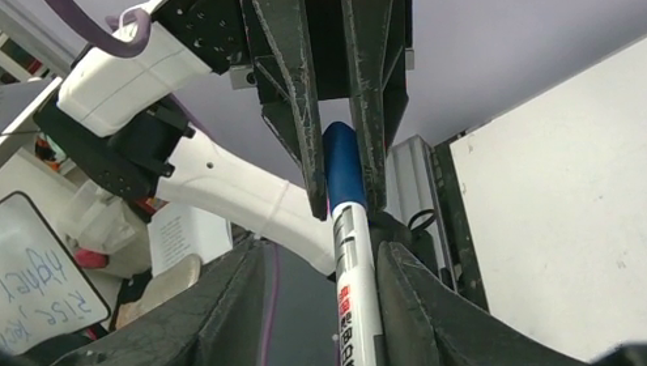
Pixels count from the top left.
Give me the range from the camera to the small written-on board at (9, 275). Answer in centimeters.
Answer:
115.7 centimeters.
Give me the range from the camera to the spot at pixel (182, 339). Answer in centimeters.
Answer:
7.9 centimeters.
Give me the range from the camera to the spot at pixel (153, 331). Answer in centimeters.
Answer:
8.4 centimeters.
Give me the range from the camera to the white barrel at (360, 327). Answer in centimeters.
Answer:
12.7 centimeters.
